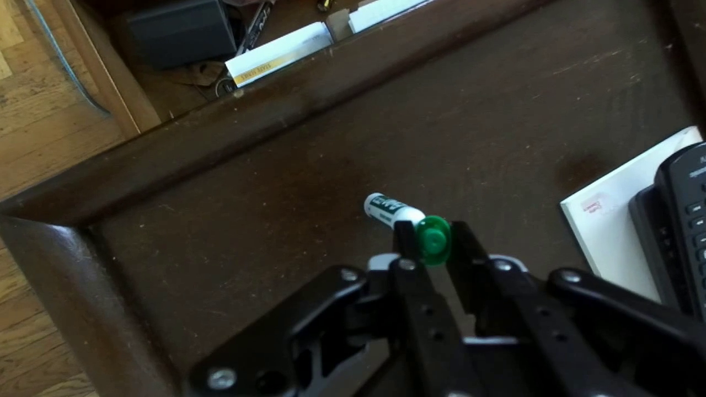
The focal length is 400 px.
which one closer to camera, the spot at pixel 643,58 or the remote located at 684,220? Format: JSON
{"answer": "remote located at 684,220"}
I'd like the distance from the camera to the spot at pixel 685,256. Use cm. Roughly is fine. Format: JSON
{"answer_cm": 27}
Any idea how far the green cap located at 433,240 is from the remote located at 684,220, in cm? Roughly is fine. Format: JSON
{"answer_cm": 20}
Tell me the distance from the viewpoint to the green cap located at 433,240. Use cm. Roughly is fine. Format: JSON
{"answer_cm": 16}
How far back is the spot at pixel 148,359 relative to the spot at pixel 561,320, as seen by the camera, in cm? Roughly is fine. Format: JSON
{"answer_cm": 17}
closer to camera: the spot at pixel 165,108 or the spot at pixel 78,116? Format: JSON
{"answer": "spot at pixel 165,108"}
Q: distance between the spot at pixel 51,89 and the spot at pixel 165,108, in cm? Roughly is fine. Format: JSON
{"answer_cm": 71}
